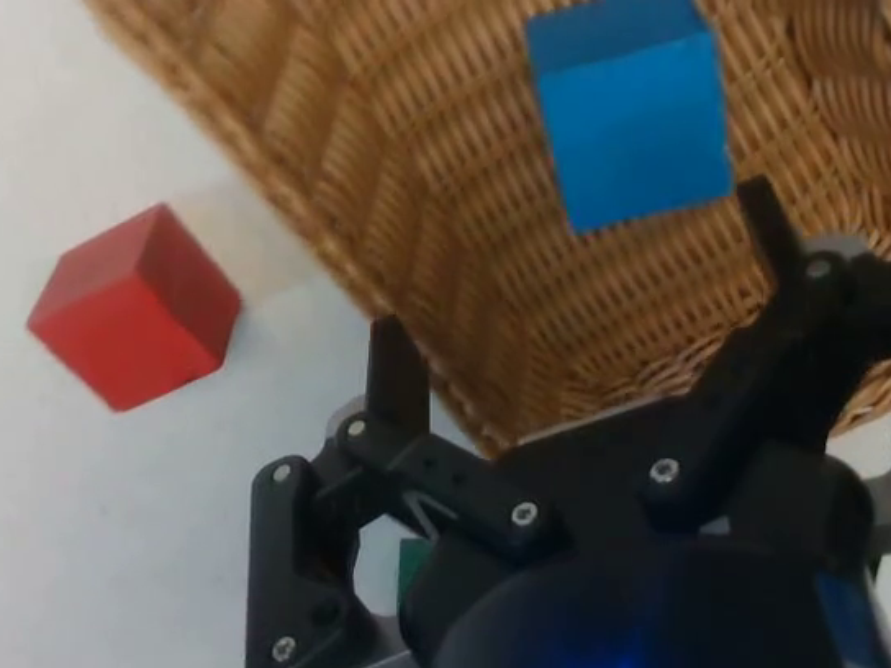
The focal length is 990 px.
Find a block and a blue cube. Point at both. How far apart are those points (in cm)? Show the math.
Block: at (138, 310), depth: about 34.9 cm
Blue cube: at (629, 69), depth: about 26.0 cm
Offset across the image: about 16.4 cm
Depth offset = 34.9 - 26.0 = 8.9 cm
Distance = sqrt(offset across the image^2 + depth offset^2) = sqrt(16.4^2 + 8.9^2) = 18.7 cm
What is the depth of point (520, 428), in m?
0.377
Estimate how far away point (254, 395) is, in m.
0.439
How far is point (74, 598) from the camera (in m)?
0.532
